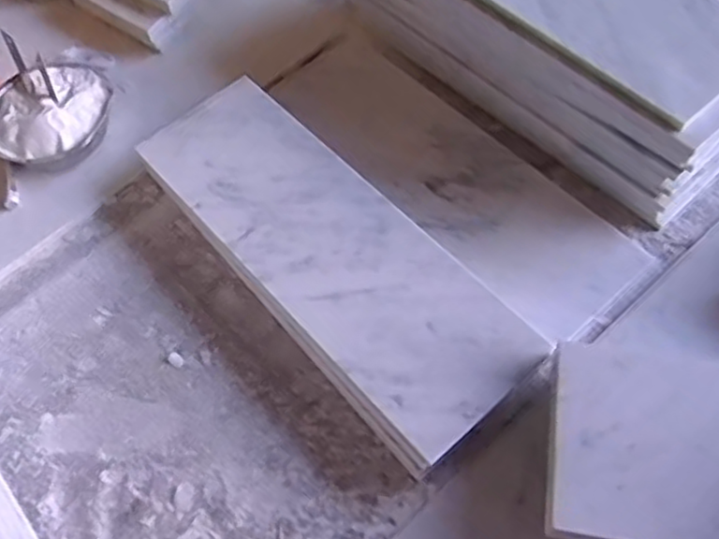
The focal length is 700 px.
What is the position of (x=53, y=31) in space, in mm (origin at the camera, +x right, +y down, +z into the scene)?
(-405, -315, 920)

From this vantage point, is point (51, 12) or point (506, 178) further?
point (51, 12)

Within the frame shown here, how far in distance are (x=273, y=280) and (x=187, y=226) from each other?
0.16 meters

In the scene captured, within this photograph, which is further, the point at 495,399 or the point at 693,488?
the point at 495,399

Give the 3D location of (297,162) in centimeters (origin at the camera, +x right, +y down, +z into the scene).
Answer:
(-6.6, -11.3, 73.7)

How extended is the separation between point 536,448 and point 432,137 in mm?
371

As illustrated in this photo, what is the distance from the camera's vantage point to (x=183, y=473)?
0.64m

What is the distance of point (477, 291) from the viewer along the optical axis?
0.65 meters

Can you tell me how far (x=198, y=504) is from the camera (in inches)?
24.46

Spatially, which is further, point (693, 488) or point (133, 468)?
point (133, 468)

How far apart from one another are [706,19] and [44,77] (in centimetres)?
69.2

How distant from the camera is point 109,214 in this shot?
0.78 metres

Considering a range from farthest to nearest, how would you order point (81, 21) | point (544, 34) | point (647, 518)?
1. point (81, 21)
2. point (544, 34)
3. point (647, 518)

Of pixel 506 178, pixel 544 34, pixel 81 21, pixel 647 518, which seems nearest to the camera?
pixel 647 518

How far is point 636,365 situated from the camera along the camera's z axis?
572mm

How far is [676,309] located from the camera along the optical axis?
68.0cm

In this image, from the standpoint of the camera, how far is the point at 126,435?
0.66 metres

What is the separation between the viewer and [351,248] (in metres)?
0.68

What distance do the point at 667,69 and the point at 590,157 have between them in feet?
0.44

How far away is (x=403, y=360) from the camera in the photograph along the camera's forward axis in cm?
62.2

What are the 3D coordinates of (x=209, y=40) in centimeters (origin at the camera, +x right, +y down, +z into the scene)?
(-19.0, -28.8, 88.0)

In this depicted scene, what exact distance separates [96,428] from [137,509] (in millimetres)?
91

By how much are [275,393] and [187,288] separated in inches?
6.06
